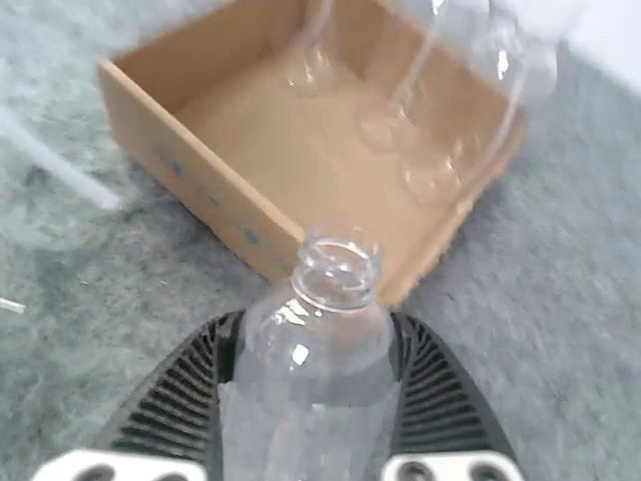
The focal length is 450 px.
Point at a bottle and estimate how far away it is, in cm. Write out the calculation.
Location: (312, 398)
Edges: (236, 354), (399, 354)
Size in pixels = 399 - 236 = 163 px
Physical size ~ 4.1 cm
Depth = focal length * physical size / size in pixels = 450 * 4.1 / 163 = 11.3 cm
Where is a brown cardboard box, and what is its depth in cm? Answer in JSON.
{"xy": [267, 162], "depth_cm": 25.8}
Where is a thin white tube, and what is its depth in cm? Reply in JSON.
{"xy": [41, 154], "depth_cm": 22.6}
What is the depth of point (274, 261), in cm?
19.8
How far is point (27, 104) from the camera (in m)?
0.238
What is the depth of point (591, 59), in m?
0.393
